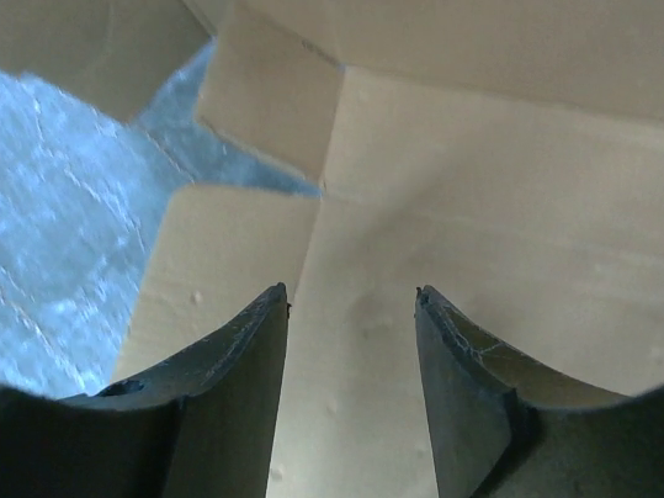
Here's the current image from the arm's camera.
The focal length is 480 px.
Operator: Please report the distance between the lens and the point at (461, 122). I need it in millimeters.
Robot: Relative to the camera, the point at (461, 122) sits at a depth of 205 mm.
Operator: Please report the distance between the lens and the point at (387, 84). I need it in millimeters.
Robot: Relative to the camera, the point at (387, 84) sits at a depth of 212 mm.
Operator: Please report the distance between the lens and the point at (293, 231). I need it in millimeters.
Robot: Relative to the camera, the point at (293, 231) sits at a depth of 203 mm.
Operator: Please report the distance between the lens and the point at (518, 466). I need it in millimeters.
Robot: Relative to the camera, the point at (518, 466) sits at a depth of 59 mm.
